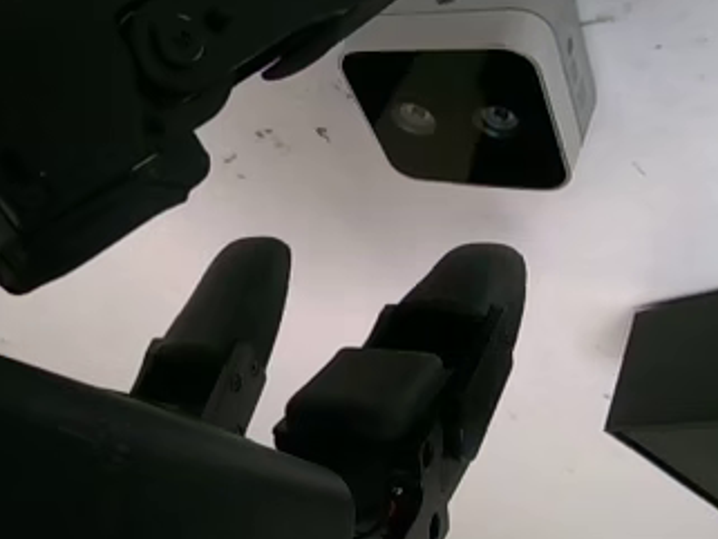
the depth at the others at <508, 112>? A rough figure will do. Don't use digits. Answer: Seventeen centimetres
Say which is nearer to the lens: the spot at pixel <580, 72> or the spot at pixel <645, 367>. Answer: The spot at pixel <580, 72>
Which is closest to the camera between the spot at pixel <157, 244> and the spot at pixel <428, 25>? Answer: The spot at pixel <428, 25>
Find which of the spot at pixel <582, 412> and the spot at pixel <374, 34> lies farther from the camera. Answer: The spot at pixel <582, 412>
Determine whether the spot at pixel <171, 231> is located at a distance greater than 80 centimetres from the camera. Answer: No
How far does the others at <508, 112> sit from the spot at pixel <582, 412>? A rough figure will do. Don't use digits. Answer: Nineteen centimetres
